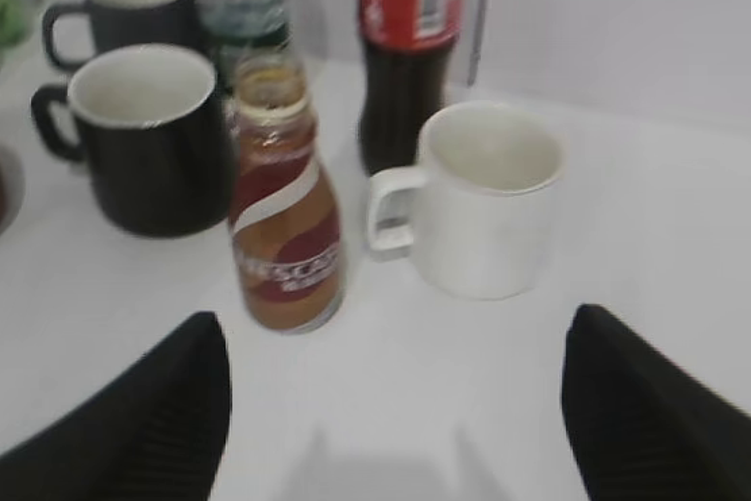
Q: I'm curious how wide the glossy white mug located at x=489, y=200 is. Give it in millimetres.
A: I'd say 94mm.
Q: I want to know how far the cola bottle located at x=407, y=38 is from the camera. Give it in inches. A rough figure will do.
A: The depth is 14in.
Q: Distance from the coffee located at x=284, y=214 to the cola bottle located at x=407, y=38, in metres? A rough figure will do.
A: Estimated: 0.13m.
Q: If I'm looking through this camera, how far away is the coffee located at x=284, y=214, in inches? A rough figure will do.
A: Its depth is about 11in.
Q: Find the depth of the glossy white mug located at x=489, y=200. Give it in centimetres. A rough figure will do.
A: 31cm, roughly.
